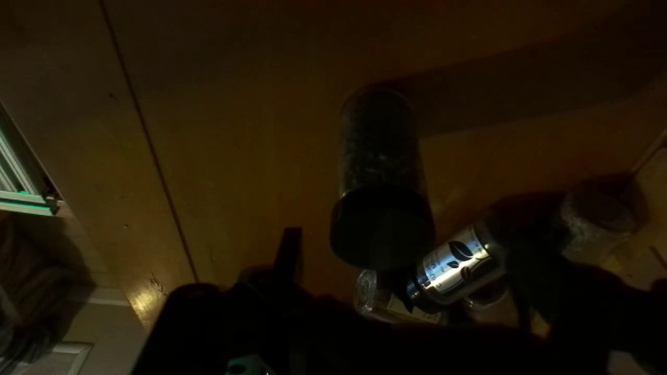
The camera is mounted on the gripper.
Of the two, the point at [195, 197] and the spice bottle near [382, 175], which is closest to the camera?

The spice bottle near [382, 175] sits closer.

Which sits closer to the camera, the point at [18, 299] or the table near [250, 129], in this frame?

The table near [250, 129] is nearer.

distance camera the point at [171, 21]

Roughly 190 mm from the viewpoint.

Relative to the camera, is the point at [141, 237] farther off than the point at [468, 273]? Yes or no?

Yes.

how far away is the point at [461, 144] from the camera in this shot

I'd say 240 mm.

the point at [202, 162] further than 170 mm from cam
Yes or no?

Yes.

